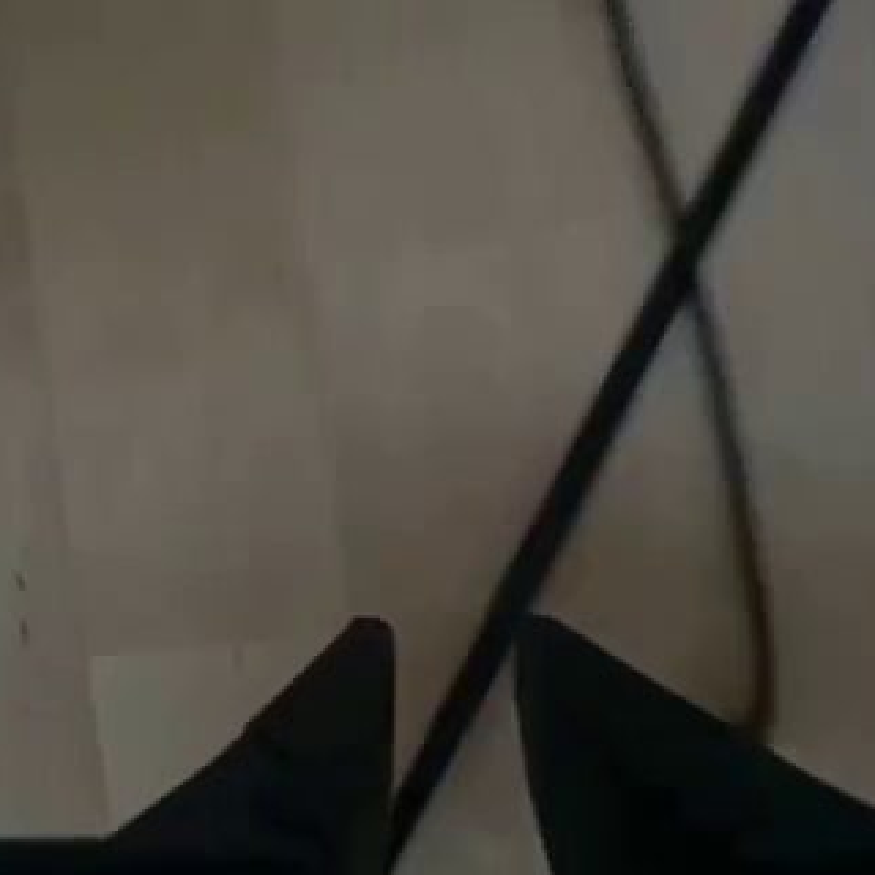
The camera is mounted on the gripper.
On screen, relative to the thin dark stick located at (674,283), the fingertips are lower.
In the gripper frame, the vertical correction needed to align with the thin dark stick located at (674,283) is 1.7 in up.
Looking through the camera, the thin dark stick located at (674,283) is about 4.7 in away.
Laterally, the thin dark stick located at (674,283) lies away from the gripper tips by 1.1 in to the right.
